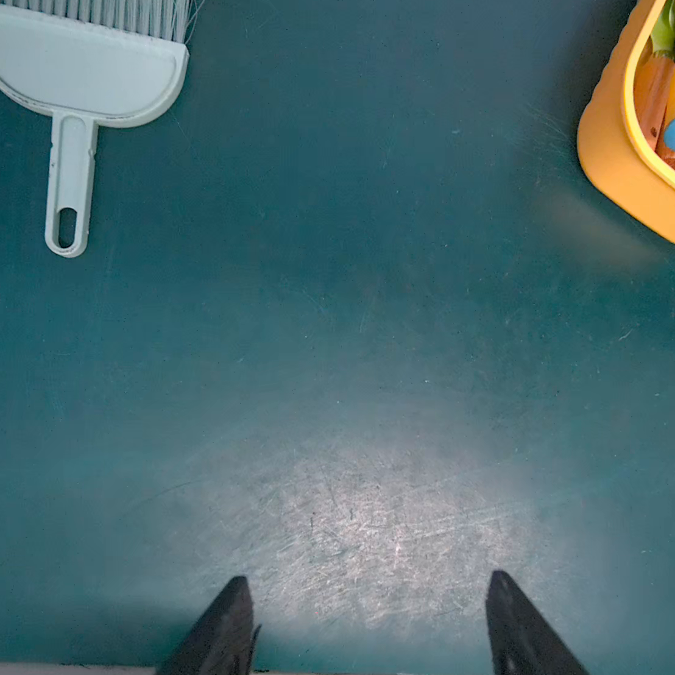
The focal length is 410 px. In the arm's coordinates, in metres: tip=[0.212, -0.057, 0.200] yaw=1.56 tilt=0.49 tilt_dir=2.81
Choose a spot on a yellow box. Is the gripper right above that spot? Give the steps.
Yellow box: pixel (615, 161)
Spot straight below the gripper: (324, 414)
Error right in the picture ≈ 0.191 m
Error up in the picture ≈ 0.160 m
Picture right, in the arm's axes = (cos(yaw), sin(yaw)) = (cos(1.56), sin(1.56)) = (0.011, 1.000)
Picture up, in the arm's axes = (-sin(yaw), cos(yaw)) = (-1.000, 0.011)
Move = error right * picture right + error up * picture up = 0.191 * (0.011, 1.000) + 0.160 * (-1.000, 0.011) = (-0.158, 0.193) m
Target = tip + move = (0.212, -0.057) + (-0.158, 0.193) = (0.054, 0.136) m
Length of the move = sqrt((-0.158)^2 + 0.193^2) = 0.249 m
Lined up (within 0.02 m)? 0.249 >= 0.02, so no
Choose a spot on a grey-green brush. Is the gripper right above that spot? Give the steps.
Grey-green brush: pixel (75, 67)
Spot straight below the gripper: (324, 414)
Error right in the picture ≈ -0.149 m
Error up in the picture ≈ 0.203 m
Picture right, in the arm's axes = (cos(yaw), sin(yaw)) = (cos(1.56), sin(1.56)) = (0.011, 1.000)
Picture up, in the arm's axes = (-sin(yaw), cos(yaw)) = (-1.000, 0.011)
Move = error right * picture right + error up * picture up = -0.149 * (0.011, 1.000) + 0.203 * (-1.000, 0.011) = (-0.205, -0.147) m
Target = tip + move = (0.212, -0.057) + (-0.205, -0.147) = (0.007, -0.204) m
Length of the move = sqrt((-0.205)^2 + (-0.147)^2) = 0.252 m
Lined up (within 0.02 m)? 0.252 >= 0.02, so no
